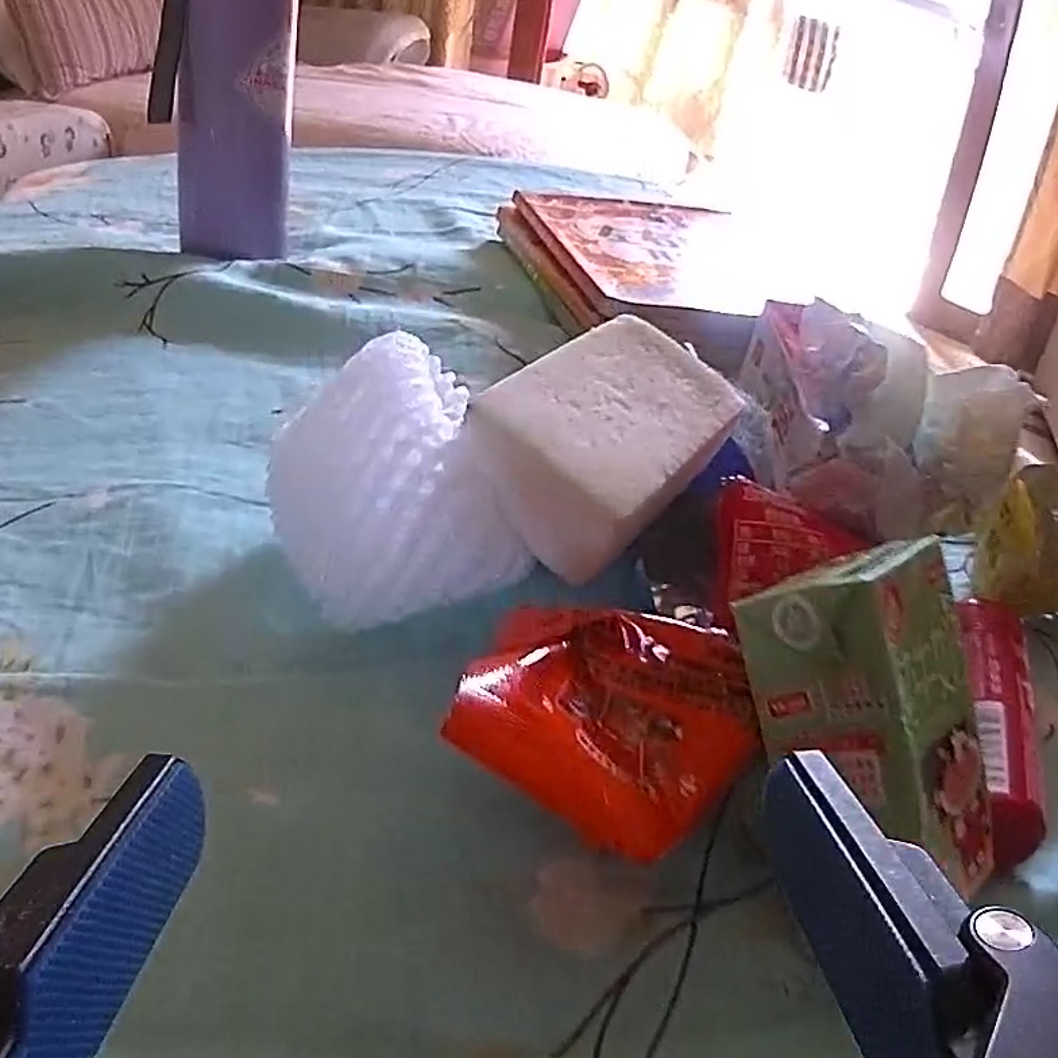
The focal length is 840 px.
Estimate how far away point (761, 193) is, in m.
3.017
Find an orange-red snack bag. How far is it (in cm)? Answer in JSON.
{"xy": [603, 737], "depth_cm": 16.4}
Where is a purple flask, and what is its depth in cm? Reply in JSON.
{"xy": [234, 84], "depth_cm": 36.0}
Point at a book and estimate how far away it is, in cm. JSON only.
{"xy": [621, 254], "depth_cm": 43.1}
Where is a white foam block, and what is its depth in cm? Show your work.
Position in the image: (603, 443)
Opposite edges: (527, 365), (667, 505)
Apparent size = √((667 - 527)² + (505 - 365)²) = 198 px
Physical size ≈ 5.2 cm
Distance = focal length · physical size / apparent size = 840 · 5.2 / 198 = 22.1 cm
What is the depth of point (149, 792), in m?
0.104
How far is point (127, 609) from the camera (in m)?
0.225
